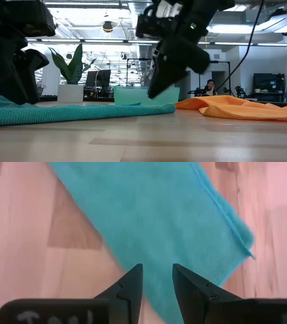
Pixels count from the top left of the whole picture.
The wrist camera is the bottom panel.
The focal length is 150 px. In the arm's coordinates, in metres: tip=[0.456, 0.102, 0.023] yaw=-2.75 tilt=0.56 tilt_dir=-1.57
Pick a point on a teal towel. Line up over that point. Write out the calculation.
Teal towel: pixel (152, 220)
Where the gripper would land: (146, 267)
Offset right in the image ~ 0.006 m
Offset up in the image ~ 0.049 m
Image right, in the arm's axes = (cos(yaw), sin(yaw)) = (cos(-2.75), sin(-2.75)) = (-0.924, -0.382)
Image up, in the arm's axes = (-sin(yaw), cos(yaw)) = (0.382, -0.924)
Move = offset right * image right + offset up * image up = 0.006 * (-0.924, -0.382) + 0.049 * (0.382, -0.924) = (0.013, -0.048) m
Goal = tip + move = (0.456, 0.102) + (0.013, -0.048) = (0.469, 0.054) m
Distance to move = sqrt(0.013**2 + (-0.048)**2) = 0.050 m
Lined up before the move (within 0.02 m)? 0.050 >= 0.02, so no
